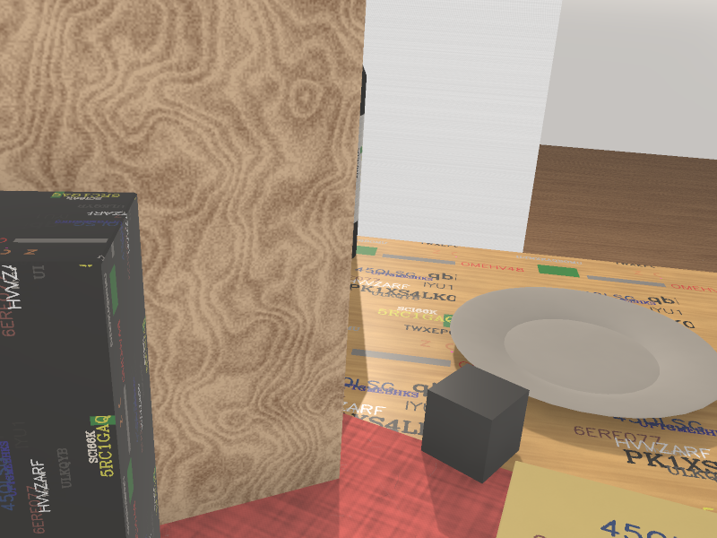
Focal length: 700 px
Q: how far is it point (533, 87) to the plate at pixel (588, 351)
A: 1.319 m
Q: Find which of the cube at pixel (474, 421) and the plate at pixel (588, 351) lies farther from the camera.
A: The plate
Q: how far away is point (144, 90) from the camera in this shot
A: 0.283 m
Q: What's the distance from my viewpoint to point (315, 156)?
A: 0.326 m
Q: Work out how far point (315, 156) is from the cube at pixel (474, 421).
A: 0.183 m
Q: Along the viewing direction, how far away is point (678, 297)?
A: 0.690 m
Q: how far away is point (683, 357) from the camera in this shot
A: 0.553 m
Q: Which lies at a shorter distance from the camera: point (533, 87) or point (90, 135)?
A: Point (90, 135)
